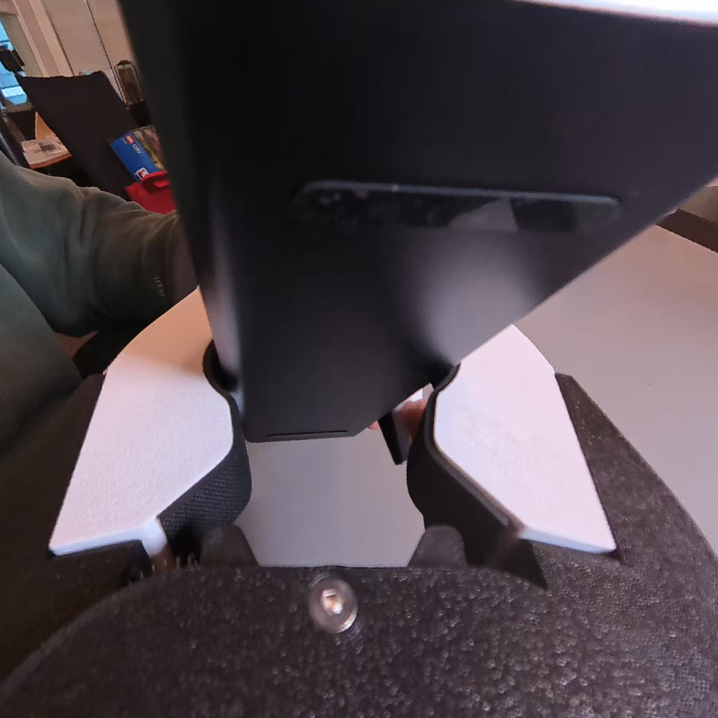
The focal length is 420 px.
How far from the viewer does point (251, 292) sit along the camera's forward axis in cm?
5.8

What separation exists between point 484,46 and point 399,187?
0.015 metres

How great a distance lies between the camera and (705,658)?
0.056 metres

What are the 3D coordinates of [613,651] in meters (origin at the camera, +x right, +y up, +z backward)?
(0.027, -0.031, -0.052)

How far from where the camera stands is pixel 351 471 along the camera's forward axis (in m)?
0.254

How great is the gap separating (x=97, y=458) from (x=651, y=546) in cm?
8.7

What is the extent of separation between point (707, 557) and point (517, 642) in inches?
1.33

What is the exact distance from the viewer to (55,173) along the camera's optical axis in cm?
257.7

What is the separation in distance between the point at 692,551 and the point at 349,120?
7.4cm

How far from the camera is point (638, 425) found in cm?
25.9

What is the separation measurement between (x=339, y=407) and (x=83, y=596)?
0.063m

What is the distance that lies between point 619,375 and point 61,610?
31.6 cm

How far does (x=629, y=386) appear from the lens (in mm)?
284

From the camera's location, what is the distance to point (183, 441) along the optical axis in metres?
0.075

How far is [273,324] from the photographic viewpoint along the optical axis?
0.067 metres

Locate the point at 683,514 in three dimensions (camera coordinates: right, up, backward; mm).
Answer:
(48, -22, -70)

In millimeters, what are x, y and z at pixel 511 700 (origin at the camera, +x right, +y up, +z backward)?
(15, -34, -48)

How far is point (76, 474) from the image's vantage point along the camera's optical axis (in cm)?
6.8
